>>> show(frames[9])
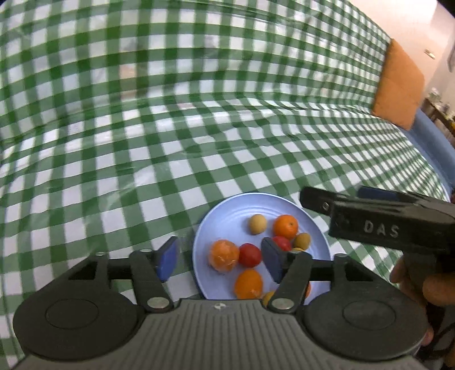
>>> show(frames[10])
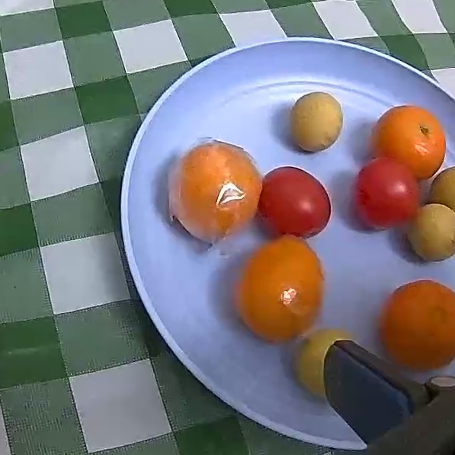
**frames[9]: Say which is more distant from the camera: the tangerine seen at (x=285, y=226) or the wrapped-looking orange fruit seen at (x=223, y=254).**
The tangerine

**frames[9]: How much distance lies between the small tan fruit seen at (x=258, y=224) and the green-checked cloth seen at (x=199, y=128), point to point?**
About 23 cm

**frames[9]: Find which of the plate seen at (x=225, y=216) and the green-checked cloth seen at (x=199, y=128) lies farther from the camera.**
The green-checked cloth

